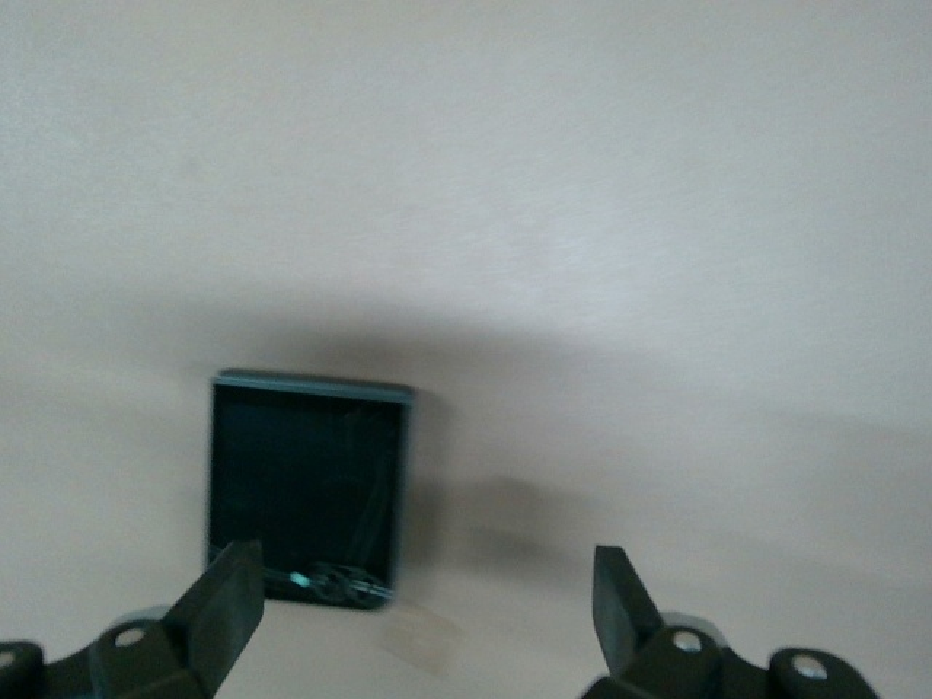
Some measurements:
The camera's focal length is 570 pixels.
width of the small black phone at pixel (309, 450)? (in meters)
0.069 m.
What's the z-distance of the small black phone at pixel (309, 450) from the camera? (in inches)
7.8 in.
